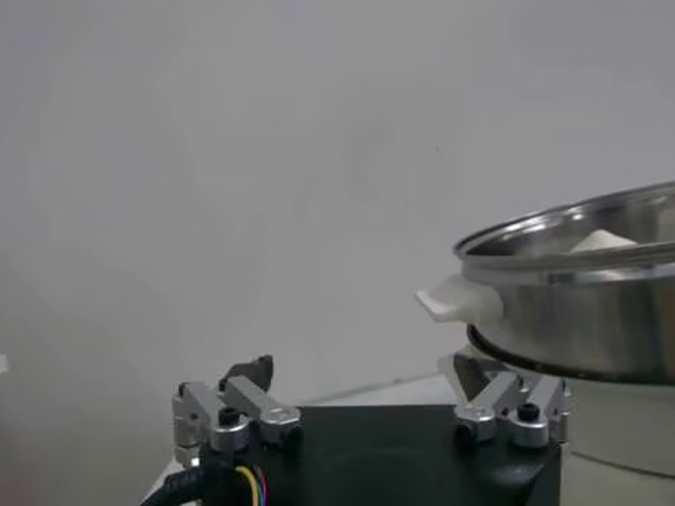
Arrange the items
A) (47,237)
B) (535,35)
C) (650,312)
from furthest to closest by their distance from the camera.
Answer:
(47,237)
(535,35)
(650,312)

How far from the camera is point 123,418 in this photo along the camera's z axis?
0.709m

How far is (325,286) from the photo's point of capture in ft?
2.208

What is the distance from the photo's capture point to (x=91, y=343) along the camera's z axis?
2.277 ft

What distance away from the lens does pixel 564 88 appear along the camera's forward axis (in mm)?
629

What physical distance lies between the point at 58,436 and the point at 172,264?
1.128ft

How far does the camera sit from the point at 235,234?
0.666 metres

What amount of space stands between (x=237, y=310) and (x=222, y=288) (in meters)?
0.040

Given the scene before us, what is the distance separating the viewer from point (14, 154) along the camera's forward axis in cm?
65.9

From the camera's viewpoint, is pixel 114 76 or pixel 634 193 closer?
pixel 634 193

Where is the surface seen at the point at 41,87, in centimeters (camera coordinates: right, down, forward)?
(-42.3, -23.6, 64.5)

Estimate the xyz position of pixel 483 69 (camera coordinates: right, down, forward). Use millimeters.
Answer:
(203, -256, 629)

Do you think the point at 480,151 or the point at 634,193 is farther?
the point at 480,151

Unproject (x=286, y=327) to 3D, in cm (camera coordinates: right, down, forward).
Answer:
(-7.7, 11.3, 68.2)

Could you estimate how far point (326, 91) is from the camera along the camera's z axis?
637 millimetres

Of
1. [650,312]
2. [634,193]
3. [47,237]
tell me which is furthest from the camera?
[47,237]

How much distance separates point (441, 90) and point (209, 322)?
0.479m

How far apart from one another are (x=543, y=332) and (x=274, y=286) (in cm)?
46.5

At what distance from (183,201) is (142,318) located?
191mm

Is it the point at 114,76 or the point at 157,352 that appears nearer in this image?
the point at 114,76

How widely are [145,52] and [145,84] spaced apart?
0.043 metres

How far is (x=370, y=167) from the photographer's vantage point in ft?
2.128

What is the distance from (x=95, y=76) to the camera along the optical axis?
2.105ft
